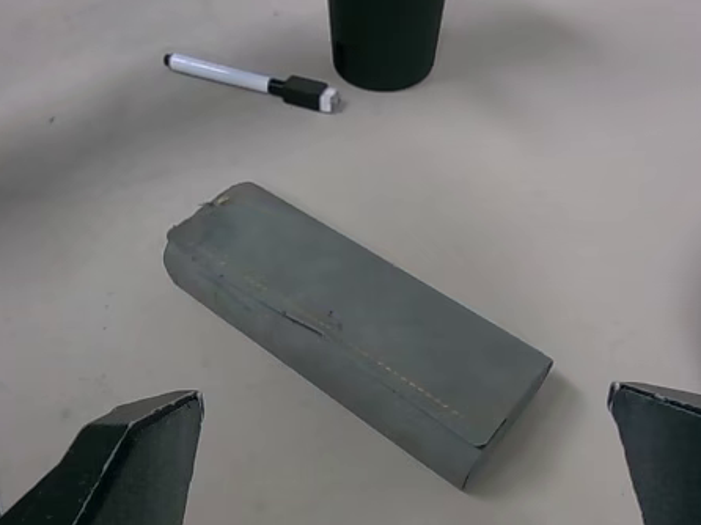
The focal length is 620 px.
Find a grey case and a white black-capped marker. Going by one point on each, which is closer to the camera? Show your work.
Grey case: pixel (417, 365), depth ≈ 22.0 cm
White black-capped marker: pixel (302, 91), depth ≈ 33.4 cm
Comparison: 22.0 < 33.4
Closer: grey case
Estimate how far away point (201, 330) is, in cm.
26.2
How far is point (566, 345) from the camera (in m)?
0.249
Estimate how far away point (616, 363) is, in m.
0.243
